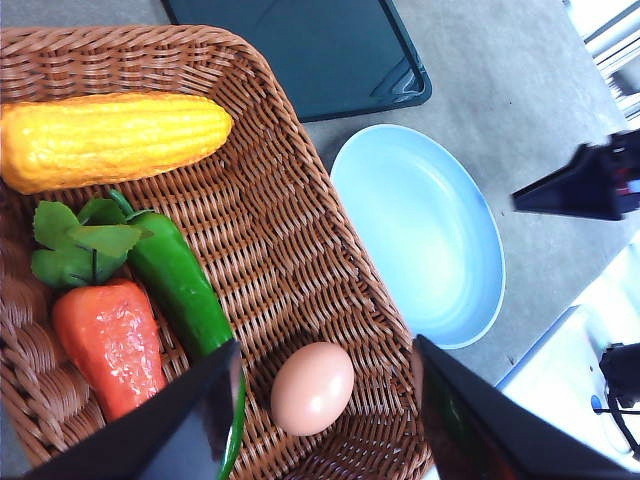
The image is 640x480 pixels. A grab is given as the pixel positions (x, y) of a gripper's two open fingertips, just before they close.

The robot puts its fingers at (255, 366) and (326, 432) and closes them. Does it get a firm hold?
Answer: Yes

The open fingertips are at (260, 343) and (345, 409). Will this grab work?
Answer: Yes

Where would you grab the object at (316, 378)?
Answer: [[300, 336], [311, 442]]

